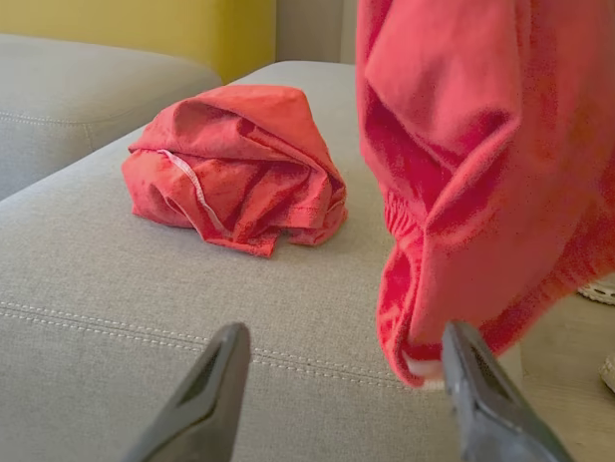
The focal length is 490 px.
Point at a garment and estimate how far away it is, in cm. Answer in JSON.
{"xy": [229, 173], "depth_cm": 39.6}
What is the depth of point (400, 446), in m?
0.36
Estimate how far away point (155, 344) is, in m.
0.37
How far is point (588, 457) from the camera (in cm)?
72.6
